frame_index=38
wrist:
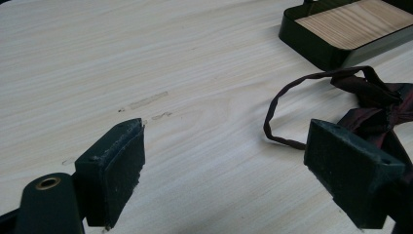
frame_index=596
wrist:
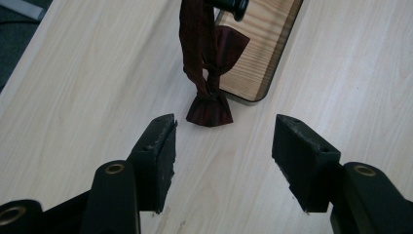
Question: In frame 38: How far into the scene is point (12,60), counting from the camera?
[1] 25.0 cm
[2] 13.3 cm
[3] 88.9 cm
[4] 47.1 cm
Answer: [1] 25.0 cm

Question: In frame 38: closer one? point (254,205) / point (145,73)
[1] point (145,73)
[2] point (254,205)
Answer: [2] point (254,205)

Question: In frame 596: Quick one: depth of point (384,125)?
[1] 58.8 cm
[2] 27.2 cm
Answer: [2] 27.2 cm

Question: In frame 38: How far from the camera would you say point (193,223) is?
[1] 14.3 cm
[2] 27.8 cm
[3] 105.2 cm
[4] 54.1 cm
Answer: [1] 14.3 cm

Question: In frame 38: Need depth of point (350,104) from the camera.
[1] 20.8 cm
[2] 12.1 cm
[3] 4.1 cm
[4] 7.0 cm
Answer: [1] 20.8 cm

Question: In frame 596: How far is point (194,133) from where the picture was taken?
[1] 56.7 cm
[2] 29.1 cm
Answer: [2] 29.1 cm

